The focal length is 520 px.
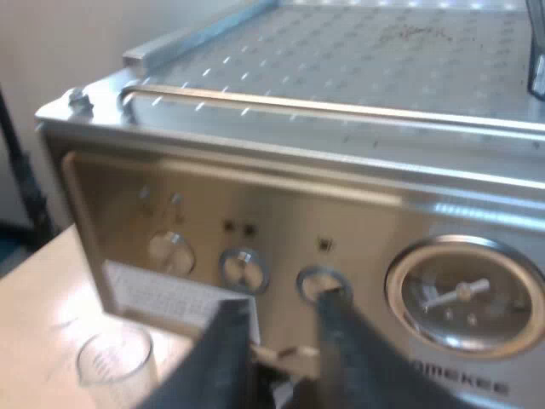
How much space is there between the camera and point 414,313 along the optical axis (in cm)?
16.8

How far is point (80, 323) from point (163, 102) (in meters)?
0.429

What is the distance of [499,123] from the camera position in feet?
0.512

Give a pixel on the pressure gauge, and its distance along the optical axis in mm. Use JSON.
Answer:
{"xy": [464, 295], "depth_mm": 159}

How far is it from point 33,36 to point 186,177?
1.296m

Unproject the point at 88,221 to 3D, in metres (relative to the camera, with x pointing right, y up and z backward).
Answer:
(-0.075, -0.003, -0.205)

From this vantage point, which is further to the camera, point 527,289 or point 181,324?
point 181,324

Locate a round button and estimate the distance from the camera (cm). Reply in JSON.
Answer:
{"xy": [318, 282], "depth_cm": 17.5}

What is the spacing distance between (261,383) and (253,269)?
0.255 ft

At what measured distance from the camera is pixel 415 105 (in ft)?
0.576

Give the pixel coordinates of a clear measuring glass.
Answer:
[115,358]

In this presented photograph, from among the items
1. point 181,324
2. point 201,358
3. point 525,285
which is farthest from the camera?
point 181,324

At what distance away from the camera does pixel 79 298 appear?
1.901 feet

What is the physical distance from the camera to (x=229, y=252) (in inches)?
7.24

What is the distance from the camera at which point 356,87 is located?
19.3 cm

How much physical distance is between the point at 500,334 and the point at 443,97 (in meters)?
0.081

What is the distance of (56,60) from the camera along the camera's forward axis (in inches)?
50.30

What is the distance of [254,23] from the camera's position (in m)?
0.278

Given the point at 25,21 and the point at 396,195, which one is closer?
the point at 396,195

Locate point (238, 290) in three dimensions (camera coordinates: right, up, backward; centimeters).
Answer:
(-1.5, -2.8, -19.3)
